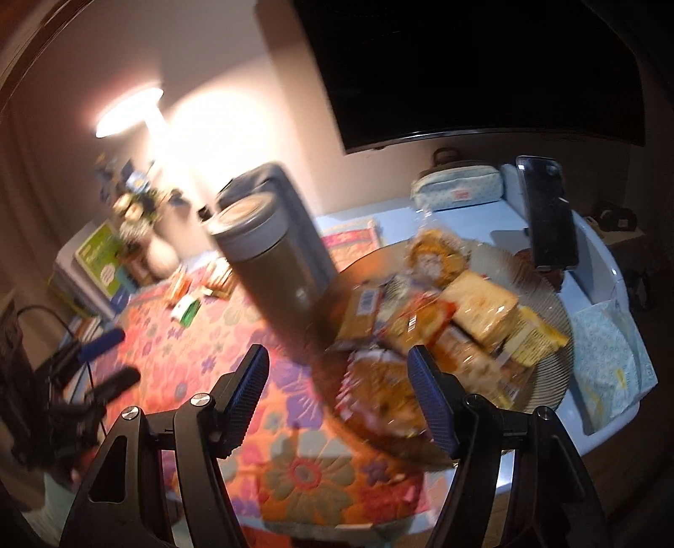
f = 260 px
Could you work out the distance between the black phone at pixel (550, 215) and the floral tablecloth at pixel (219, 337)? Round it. ~21 inches
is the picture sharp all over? no, it's rather soft, and parts of it look blurry.
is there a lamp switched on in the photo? yes, there's a lamp glowing on the left side.
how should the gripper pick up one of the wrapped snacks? close the jaws gently around the packet so the food inside doesn't get crushed.
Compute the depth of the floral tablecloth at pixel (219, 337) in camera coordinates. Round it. ~16 inches
